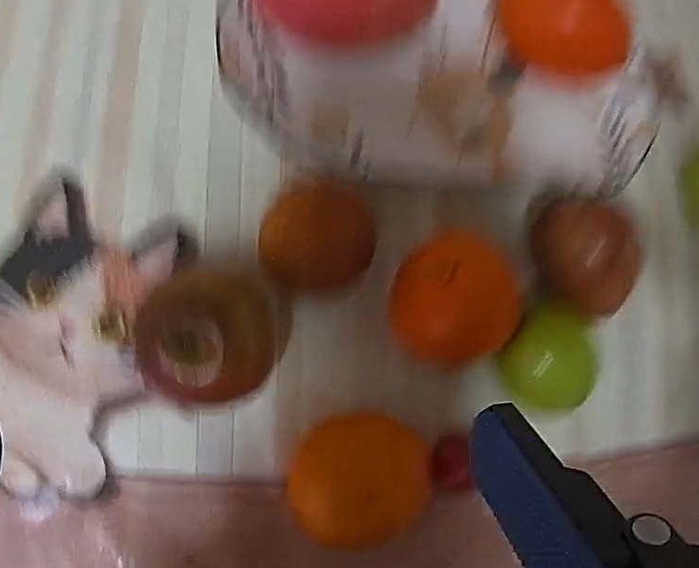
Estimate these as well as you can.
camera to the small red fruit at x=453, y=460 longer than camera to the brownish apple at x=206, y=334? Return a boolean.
true
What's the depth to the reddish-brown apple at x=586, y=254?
Around 255 millimeters.
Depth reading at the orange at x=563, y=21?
The depth is 265 millimeters.
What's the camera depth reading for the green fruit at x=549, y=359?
The camera is 251 millimeters from the green fruit at x=549, y=359.
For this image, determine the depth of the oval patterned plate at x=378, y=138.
292 millimeters.
